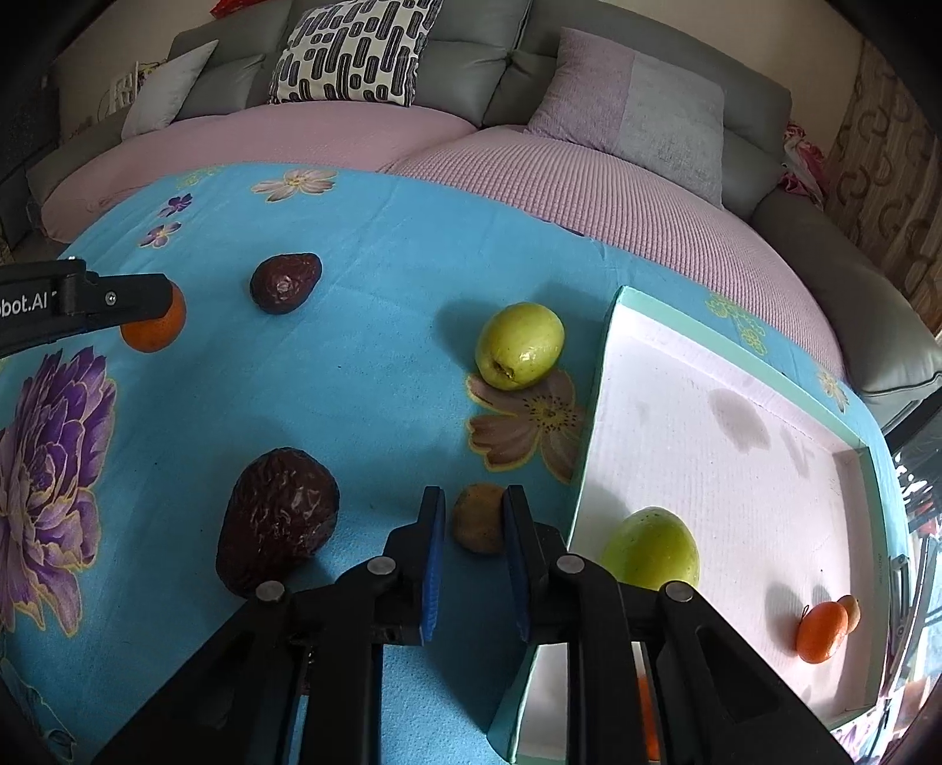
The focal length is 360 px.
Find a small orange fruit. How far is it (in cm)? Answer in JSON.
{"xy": [165, 333], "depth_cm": 11.4}
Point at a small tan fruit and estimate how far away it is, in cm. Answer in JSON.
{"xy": [476, 527], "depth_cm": 11.7}
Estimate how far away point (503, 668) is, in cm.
10.1
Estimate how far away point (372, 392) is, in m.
0.159
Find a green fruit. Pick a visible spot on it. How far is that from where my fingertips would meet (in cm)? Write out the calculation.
Where the fingertips would meet: pixel (472, 504), depth ≈ 12.9 cm
Green fruit: pixel (521, 341), depth ≈ 15.5 cm
Forward = object depth - fingertip depth = 15.5 - 12.9 = 2.6 cm
Right of the fingertips ≈ 2.2 cm
Down from the fingertips ≈ -6.4 cm
Distance = √(forward² + right² + down²) = √(2.6² + 2.2² + (-6.4)²) = 7.2 cm
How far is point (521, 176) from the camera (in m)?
0.353
